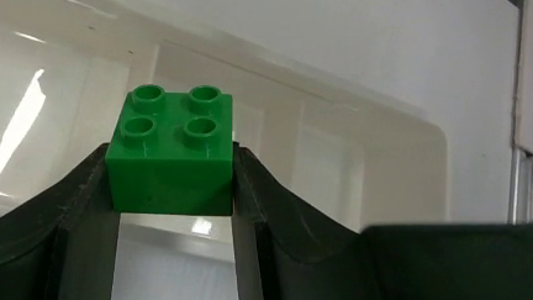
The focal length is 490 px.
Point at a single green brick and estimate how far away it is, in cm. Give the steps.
Location: (172, 151)
Edge pixels: (107, 151), (232, 151)
Apparent size = 232 - 107 = 125 px
Physical size: about 3.2 cm
Distance from the camera = focal length * physical size / apparent size = 490 * 3.2 / 125 = 12.5 cm
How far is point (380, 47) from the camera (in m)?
0.353
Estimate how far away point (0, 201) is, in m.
0.217
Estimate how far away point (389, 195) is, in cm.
29.2
